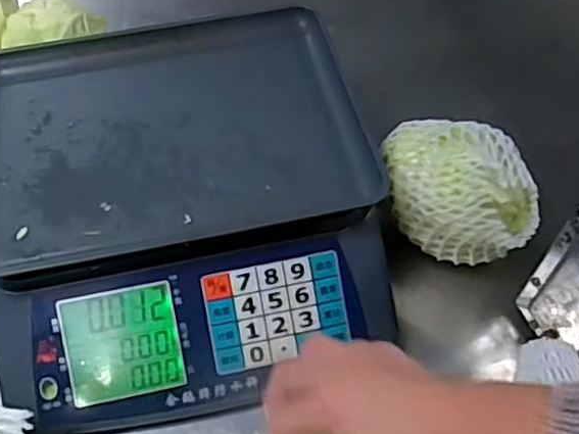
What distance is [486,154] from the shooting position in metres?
0.523

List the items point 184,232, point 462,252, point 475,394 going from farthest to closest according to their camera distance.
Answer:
1. point 462,252
2. point 184,232
3. point 475,394

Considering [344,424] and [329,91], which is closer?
[344,424]

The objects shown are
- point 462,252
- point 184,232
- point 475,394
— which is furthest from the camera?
point 462,252

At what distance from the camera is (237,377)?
1.711 feet

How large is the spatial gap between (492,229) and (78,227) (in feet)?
1.066

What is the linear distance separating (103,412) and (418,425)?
266 millimetres

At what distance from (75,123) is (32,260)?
13.7 centimetres

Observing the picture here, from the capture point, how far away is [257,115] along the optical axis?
558 mm

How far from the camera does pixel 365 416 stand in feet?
1.246

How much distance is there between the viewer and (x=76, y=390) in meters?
0.501

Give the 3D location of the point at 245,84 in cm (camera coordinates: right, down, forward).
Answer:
(-4.1, -12.2, 57.5)

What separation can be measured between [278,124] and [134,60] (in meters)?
0.156

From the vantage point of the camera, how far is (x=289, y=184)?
524mm

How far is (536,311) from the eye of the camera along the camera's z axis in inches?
21.68

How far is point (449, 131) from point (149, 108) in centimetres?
26.1

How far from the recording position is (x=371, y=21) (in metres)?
0.775

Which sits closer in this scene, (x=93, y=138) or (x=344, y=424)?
(x=344, y=424)

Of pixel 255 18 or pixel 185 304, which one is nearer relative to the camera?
pixel 185 304

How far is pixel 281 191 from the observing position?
20.52 inches

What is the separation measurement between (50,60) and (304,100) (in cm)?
24.0

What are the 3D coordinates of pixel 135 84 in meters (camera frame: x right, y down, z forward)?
(-0.143, -0.123, 0.573)

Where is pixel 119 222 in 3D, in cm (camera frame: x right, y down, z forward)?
(-13.5, 0.4, 50.0)
